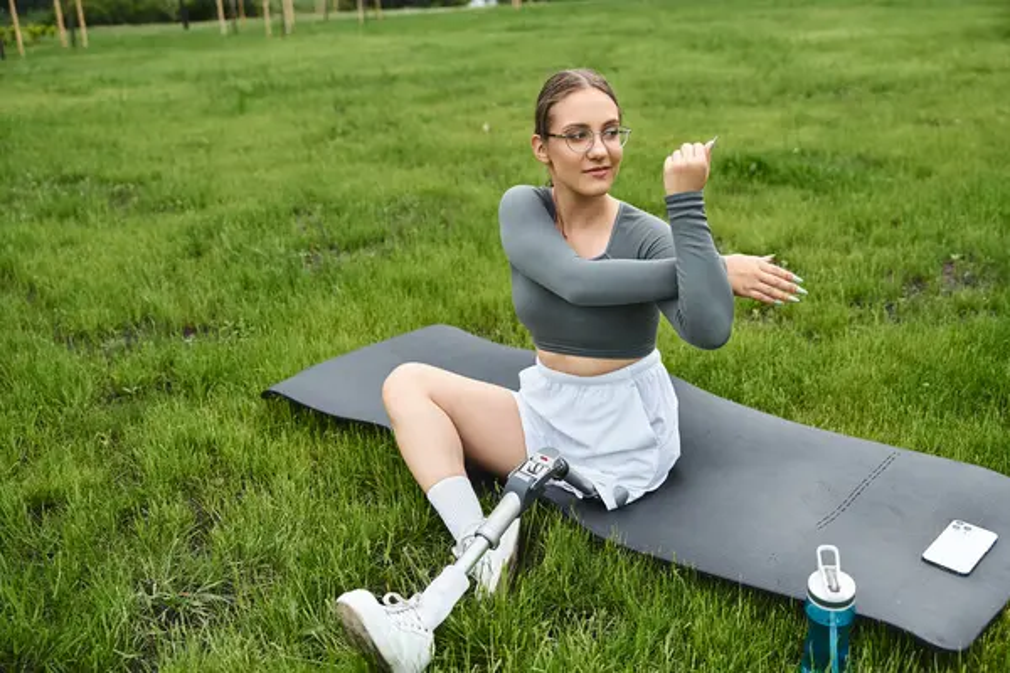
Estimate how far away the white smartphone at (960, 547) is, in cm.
226.2
